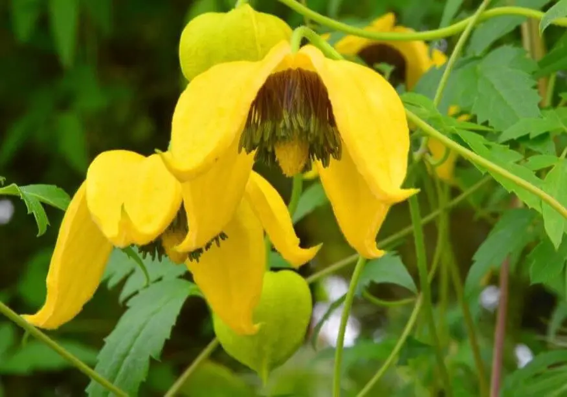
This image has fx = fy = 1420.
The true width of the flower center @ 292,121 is 2 centimetres.
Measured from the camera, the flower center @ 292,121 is 26 centimetres away.
